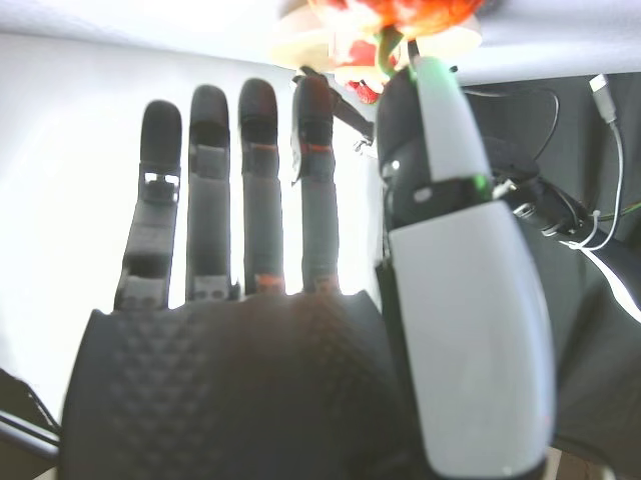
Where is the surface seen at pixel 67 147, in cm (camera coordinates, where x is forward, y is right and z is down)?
(28.0, -23.4, -10.1)

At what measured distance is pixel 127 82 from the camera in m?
0.305

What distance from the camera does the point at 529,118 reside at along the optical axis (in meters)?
0.680

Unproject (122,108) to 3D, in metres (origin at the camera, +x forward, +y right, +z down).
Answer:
(0.307, -0.198, -0.149)

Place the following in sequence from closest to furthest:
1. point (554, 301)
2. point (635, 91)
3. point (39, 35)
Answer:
point (39, 35), point (635, 91), point (554, 301)

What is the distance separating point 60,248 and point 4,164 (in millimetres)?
84

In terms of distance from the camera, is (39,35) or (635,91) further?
(635,91)

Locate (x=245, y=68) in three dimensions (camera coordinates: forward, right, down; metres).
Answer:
(0.399, -0.097, -0.242)

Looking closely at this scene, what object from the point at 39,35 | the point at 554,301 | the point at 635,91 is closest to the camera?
the point at 39,35

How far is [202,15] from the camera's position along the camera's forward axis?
248mm

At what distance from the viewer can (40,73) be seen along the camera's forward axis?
0.830 feet

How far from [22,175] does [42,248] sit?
0.219ft

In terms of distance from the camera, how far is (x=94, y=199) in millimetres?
307

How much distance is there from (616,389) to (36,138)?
3.721 ft

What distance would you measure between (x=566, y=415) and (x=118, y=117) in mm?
1122

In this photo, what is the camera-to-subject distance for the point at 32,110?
255 mm

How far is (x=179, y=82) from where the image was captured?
34.2cm

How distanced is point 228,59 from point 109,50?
13.6 centimetres

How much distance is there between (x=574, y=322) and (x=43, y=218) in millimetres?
1002

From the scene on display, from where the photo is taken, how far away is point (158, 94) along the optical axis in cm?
32.9

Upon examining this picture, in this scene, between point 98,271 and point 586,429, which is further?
point 586,429

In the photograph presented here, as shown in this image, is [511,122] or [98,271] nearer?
[98,271]

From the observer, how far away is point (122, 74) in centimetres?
30.0
